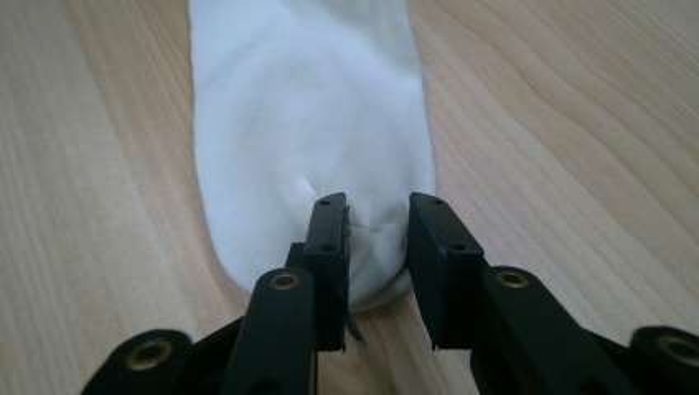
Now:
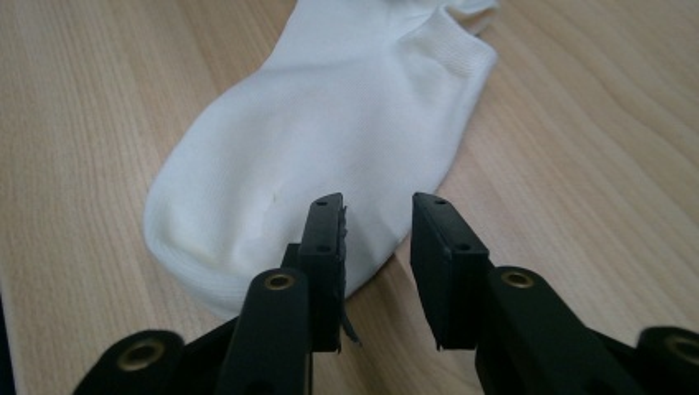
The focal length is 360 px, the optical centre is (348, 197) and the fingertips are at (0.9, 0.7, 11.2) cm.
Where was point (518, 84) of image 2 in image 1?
[432, 79]
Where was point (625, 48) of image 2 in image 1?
[545, 34]
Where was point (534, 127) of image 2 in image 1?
[448, 125]
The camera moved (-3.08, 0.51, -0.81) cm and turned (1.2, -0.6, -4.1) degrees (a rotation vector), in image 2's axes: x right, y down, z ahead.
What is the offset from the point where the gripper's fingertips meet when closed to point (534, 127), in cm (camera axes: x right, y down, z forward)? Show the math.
Match in image 1: (448, 125)
Lens distortion: small
With the camera's turn undone = (448, 125) rotated by (-1.2, 0.6, 4.1) degrees = (456, 140)
Shift in x = 456 - 534 = -78 px
Pixels from centre = 456 - 348 = 108 px
Depth = (focal length · move right - pixels from centre · move ahead) / shift = (360 · (-3.08) - 108 · (-0.81)) / (-78) = (-1108.8 - (-87.48)) / (-78) = -1021.32 / (-78) = 13.1 cm
Right of the camera = (x - centre x) · depth / focal length = (534 - 348) · 13.1 / 360 = 6.8 cm
Down from the camera = (y - centre y) · depth / focal length = (127 - 197) · 13.1 / 360 = -2.5 cm
Offset = (right, down, depth) - fingertips = (6.8, -2.5, 13.1) - (0.9, 0.7, 11.2) = (5.9, -3.2, 1.9) cm
If I closed now, would that point be between the fingertips? no
